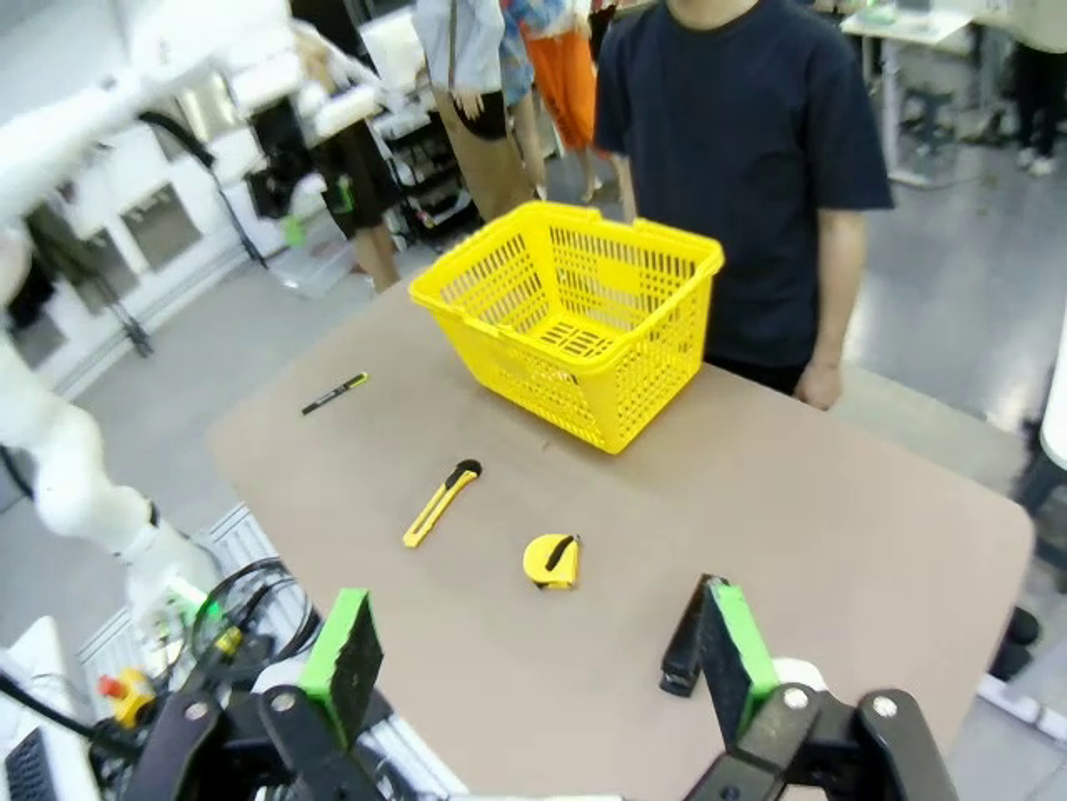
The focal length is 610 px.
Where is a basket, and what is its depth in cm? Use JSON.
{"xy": [572, 312], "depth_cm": 95.9}
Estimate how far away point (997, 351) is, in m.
1.77
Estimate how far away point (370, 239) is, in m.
2.50
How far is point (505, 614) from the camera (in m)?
0.63
